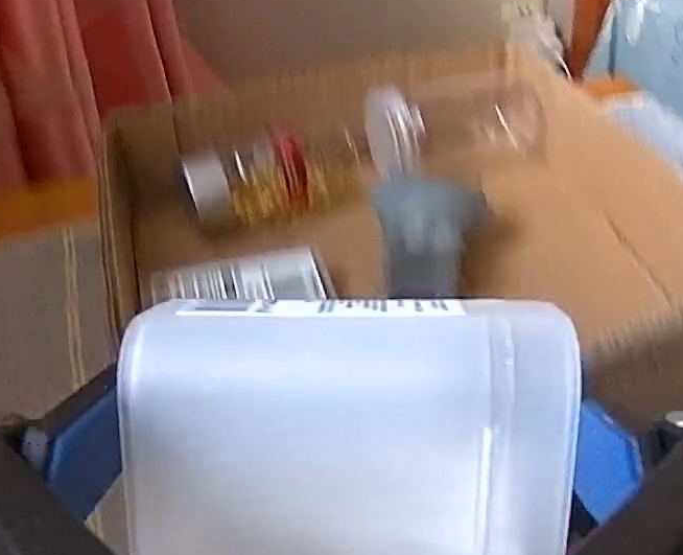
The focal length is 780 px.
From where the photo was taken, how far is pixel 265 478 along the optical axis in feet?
0.41

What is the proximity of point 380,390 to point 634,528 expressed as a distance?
55mm

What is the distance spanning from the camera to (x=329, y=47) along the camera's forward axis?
3.925 feet

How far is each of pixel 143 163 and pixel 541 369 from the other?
337mm

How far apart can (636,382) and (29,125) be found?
46.9 cm

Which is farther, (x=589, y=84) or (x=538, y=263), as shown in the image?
(x=589, y=84)

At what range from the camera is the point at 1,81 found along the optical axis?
0.52 m

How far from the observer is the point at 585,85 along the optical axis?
0.55 meters

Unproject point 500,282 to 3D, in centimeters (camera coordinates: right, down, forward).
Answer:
(7.7, 0.3, 37.3)

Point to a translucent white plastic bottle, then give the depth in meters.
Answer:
[350, 448], 0.123 meters

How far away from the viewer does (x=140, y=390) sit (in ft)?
0.40

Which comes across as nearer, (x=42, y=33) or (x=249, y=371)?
(x=249, y=371)

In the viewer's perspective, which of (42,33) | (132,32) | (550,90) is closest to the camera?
(550,90)

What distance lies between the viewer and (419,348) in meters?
0.12

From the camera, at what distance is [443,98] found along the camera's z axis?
0.45m

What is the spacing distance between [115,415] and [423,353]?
51mm

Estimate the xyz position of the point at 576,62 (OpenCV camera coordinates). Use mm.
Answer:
(387, -346, 1197)

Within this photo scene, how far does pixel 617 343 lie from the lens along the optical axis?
248 mm
